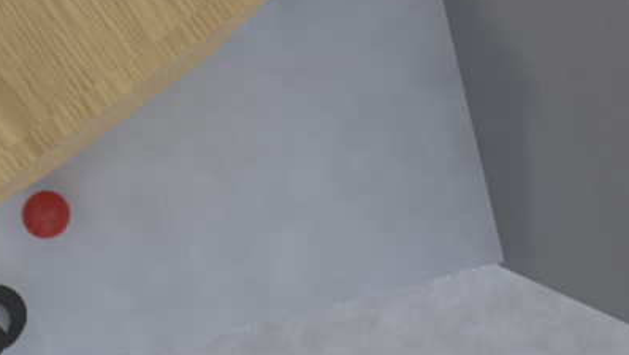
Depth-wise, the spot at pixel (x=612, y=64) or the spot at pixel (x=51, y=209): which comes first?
The spot at pixel (x=612, y=64)

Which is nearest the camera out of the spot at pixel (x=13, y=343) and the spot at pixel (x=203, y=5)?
The spot at pixel (x=203, y=5)

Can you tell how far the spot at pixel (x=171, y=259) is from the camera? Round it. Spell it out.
One hundred seventeen centimetres

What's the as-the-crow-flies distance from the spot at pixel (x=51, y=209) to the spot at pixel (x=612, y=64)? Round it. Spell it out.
Sixty-nine centimetres

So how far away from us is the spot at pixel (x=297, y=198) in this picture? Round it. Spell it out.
One hundred nineteen centimetres

